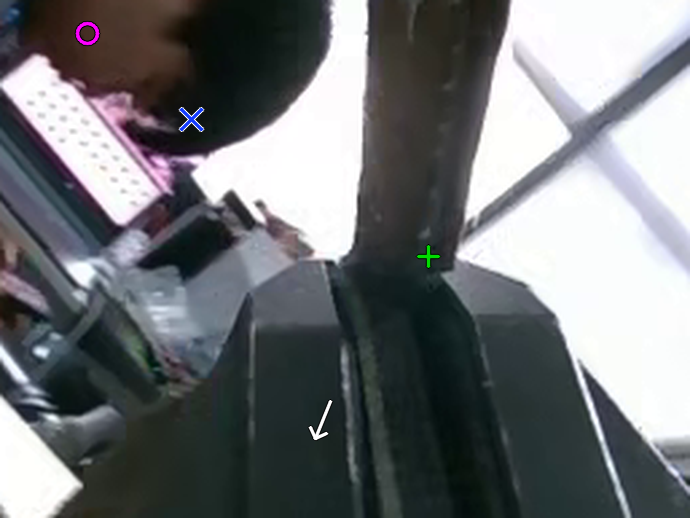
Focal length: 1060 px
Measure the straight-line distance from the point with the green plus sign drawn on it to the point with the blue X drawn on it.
0.903 m
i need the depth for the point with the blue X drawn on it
0.966 m
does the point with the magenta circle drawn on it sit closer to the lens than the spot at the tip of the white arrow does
no
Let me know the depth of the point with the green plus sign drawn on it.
0.085 m
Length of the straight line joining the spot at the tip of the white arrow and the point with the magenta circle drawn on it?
0.913 m
